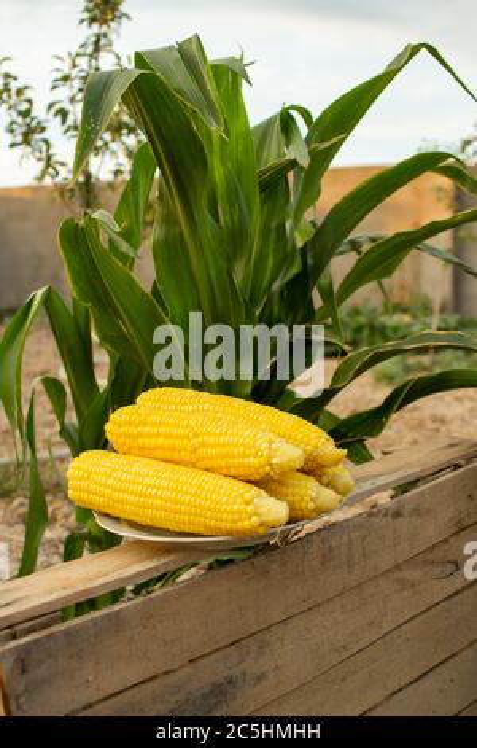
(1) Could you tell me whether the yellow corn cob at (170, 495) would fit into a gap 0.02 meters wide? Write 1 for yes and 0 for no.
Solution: 0
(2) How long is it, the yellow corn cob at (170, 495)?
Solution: 0.2 meters
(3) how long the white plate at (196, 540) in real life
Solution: 0.2 meters
